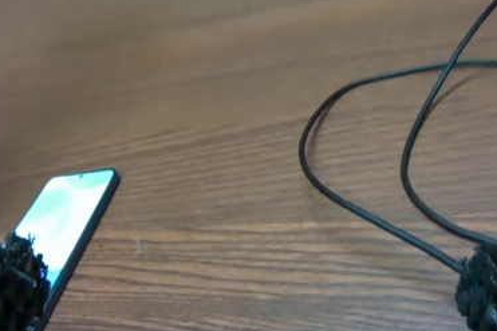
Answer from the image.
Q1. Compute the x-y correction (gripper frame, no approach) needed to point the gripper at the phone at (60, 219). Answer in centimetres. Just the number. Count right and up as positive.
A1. (-16.4, -16.0)

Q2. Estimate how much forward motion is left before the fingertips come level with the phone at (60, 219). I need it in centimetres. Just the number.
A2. 20.8

